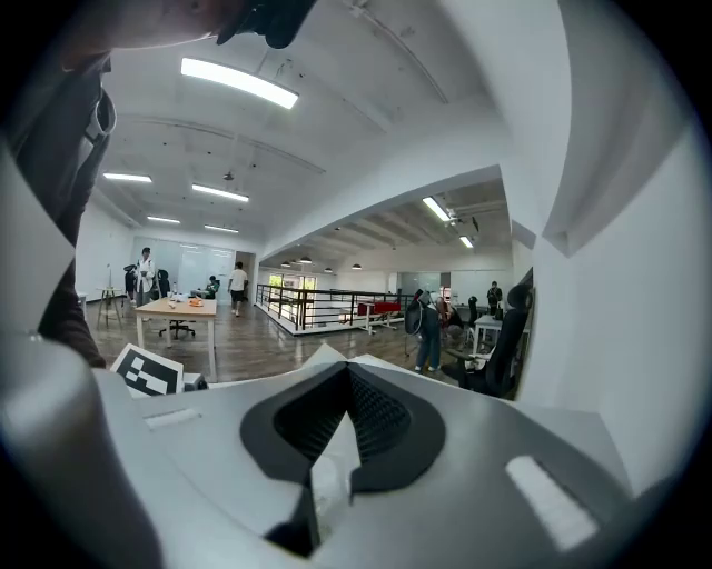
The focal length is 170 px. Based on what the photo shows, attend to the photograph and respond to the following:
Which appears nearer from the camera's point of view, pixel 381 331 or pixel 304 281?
pixel 381 331

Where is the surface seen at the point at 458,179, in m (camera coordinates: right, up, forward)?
(0.969, 0.939, 1.244)

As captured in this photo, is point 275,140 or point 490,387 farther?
point 275,140

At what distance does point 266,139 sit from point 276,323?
157.61 inches

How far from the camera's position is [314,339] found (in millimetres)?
3295

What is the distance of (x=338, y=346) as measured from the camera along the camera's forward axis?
3086mm

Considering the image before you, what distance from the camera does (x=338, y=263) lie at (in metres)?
6.078

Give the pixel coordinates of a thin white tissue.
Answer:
(332, 461)

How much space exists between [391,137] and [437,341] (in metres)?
2.862

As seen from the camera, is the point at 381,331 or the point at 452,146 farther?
the point at 381,331

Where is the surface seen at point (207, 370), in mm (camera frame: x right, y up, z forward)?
(-1765, -1078, 1529)

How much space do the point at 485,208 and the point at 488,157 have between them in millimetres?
2105

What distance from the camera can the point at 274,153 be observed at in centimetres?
241.1

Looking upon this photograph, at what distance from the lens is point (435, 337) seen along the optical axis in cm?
219.0

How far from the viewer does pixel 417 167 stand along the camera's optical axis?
4.899 feet

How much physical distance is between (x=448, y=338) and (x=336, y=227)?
11.363ft

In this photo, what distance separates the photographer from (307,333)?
3567mm

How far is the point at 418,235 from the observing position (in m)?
5.248
